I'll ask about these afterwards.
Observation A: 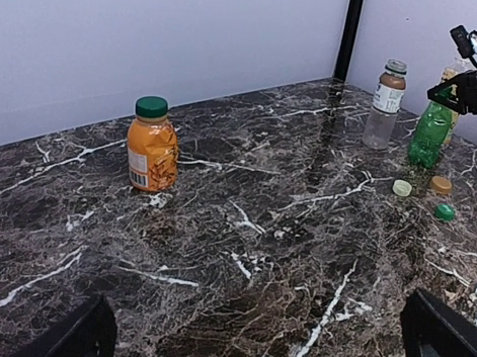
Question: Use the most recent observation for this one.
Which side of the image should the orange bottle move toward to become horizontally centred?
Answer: right

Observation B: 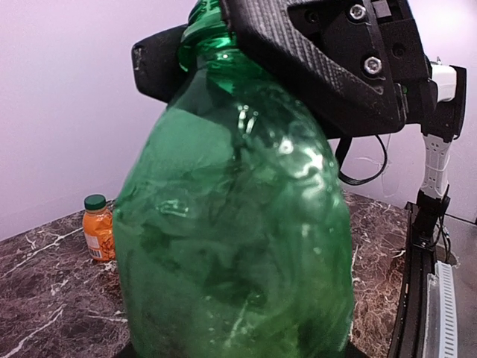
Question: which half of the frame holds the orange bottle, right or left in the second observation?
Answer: left

